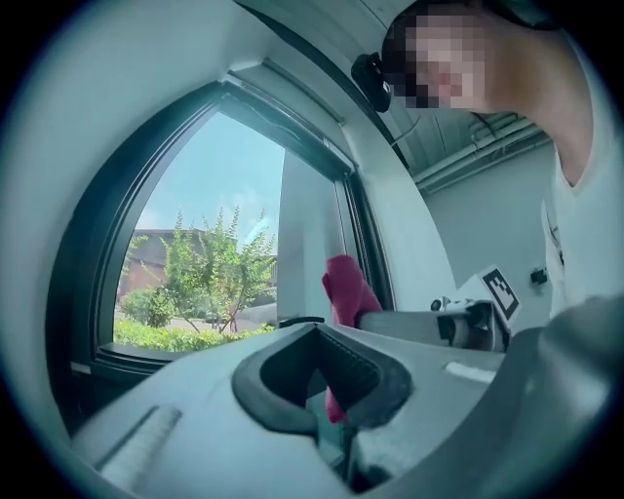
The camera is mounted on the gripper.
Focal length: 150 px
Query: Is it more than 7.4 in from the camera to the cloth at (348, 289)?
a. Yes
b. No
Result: b
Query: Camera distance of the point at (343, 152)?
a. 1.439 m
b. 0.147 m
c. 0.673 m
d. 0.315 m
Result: c
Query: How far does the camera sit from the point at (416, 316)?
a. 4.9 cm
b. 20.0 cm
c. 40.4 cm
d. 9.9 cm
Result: d
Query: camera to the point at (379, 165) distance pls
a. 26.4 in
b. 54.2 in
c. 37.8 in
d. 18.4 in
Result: a
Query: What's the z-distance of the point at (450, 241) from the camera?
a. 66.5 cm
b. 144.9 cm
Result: b
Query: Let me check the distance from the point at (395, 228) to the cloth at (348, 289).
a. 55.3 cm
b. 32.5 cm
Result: a
